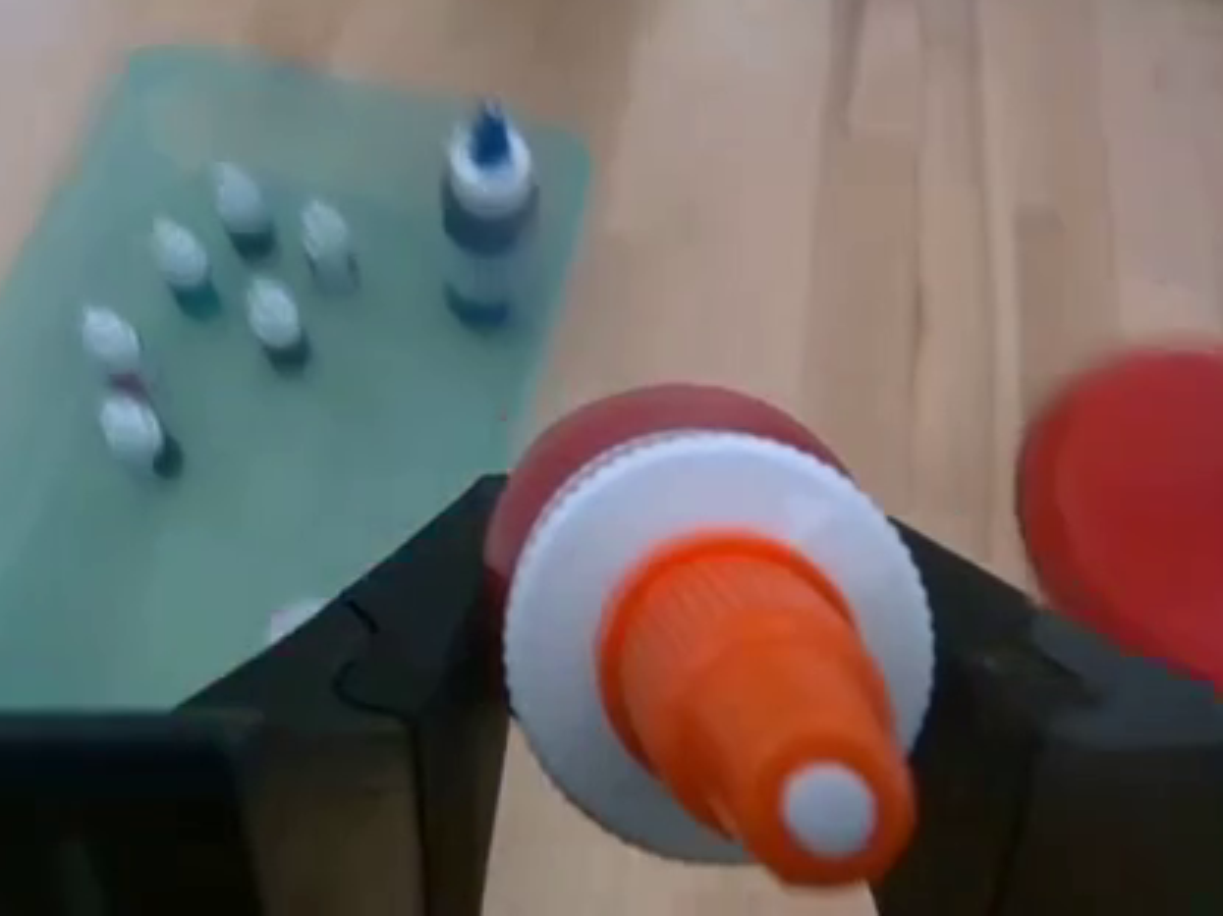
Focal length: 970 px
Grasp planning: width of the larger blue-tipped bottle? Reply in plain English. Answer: Side to side, the width of the larger blue-tipped bottle is about 3.2 centimetres.
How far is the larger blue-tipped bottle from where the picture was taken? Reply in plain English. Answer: The z-distance from the camera to the larger blue-tipped bottle is 31.7 centimetres.
